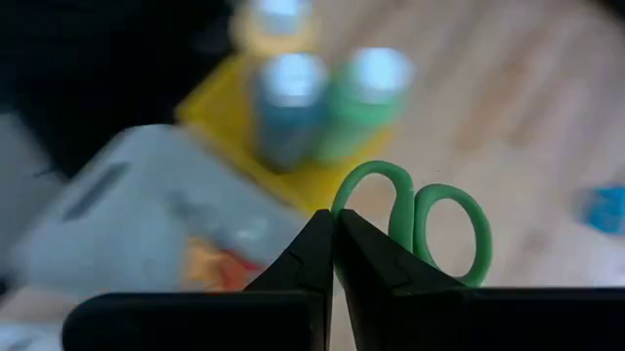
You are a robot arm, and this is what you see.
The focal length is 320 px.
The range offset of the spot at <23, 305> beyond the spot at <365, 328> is 16.1 cm.
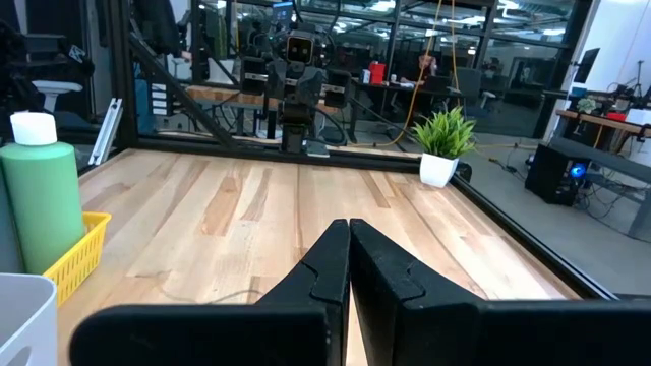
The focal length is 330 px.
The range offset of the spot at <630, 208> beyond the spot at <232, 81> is 118.9 cm.
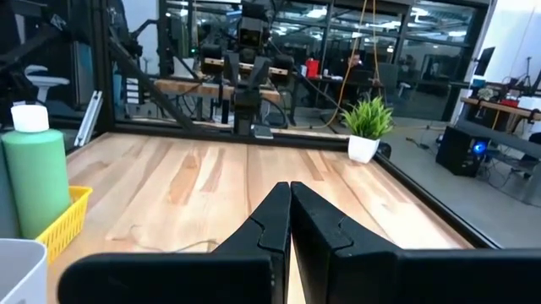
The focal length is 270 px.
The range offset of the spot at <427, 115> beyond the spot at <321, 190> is 439.2 cm.
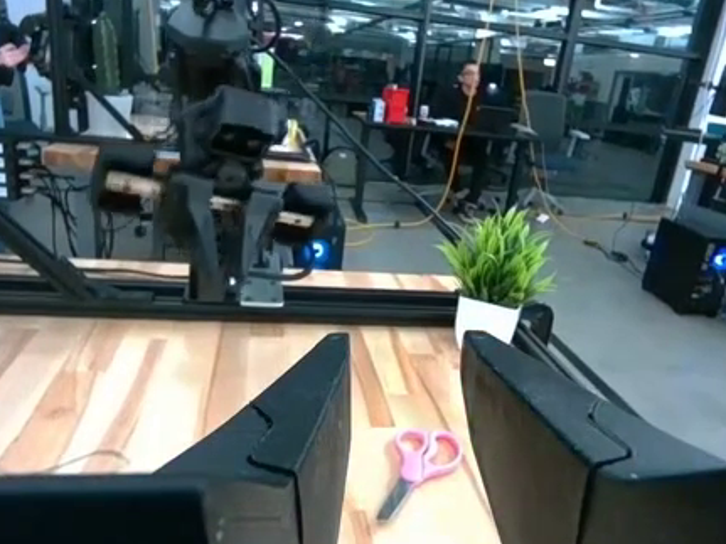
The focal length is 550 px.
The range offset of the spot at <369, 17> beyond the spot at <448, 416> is 375.7 cm.
